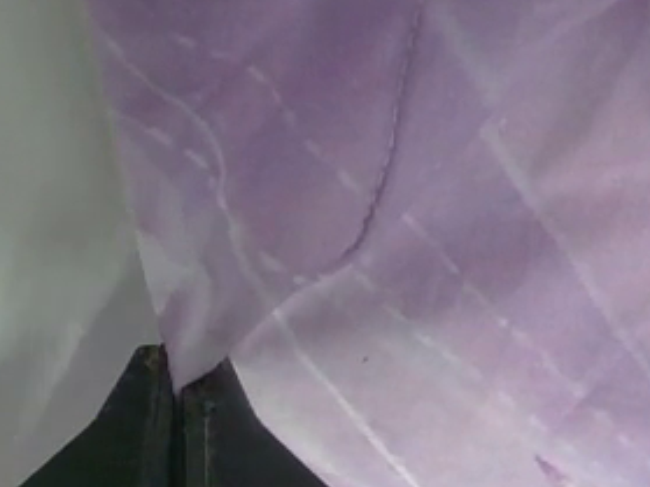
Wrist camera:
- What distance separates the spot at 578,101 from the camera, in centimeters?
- 12.5 cm
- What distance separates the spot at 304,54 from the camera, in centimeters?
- 11.7 cm
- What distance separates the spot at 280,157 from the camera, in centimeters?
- 12.6 cm
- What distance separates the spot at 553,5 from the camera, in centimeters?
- 11.5 cm
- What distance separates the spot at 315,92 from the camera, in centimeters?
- 12.0 cm
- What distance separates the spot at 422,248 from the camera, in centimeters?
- 13.6 cm
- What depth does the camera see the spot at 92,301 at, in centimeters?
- 15.2 cm
